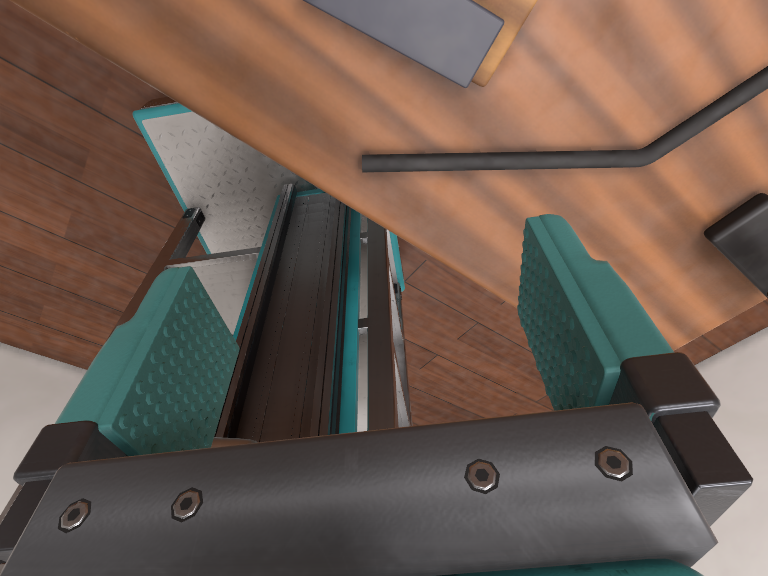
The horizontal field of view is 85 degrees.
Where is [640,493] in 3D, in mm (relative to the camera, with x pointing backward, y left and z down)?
(-54, -33, 26)

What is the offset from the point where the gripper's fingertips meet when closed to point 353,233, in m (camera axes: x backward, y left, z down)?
(-0.779, 0.060, -0.118)

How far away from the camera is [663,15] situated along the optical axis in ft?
1.007

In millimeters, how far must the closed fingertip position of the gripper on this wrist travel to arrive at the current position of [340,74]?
258

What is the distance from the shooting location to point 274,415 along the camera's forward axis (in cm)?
60.3

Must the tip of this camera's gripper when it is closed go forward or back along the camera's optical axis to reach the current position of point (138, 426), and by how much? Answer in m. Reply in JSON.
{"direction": "back", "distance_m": 0.040}

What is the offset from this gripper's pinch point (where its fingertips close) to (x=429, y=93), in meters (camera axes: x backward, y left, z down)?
(-0.207, -0.042, -0.156)

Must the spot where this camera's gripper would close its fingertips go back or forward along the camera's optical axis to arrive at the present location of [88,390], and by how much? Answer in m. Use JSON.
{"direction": "back", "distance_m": 0.040}

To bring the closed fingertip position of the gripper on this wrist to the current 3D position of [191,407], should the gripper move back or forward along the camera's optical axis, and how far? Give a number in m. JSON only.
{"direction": "back", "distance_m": 0.019}

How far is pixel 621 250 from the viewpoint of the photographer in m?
0.450

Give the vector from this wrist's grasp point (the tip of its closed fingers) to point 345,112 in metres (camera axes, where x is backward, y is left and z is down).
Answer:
(-0.215, 0.026, -0.145)

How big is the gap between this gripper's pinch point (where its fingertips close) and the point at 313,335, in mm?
593

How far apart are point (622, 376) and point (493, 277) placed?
403 mm

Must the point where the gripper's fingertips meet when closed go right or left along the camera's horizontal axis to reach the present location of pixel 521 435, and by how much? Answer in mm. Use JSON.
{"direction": "right", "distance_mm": 26}

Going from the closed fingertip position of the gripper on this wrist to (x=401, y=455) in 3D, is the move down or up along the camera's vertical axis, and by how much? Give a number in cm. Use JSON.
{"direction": "down", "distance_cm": 2.4}

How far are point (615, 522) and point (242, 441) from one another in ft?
1.022

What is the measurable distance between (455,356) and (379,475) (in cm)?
177.9

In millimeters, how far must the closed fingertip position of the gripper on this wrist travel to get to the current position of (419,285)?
1394

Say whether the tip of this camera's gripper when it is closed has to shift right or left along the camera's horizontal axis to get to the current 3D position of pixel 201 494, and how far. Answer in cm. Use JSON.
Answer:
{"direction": "left", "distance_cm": 2.1}

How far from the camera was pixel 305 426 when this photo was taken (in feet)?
1.910
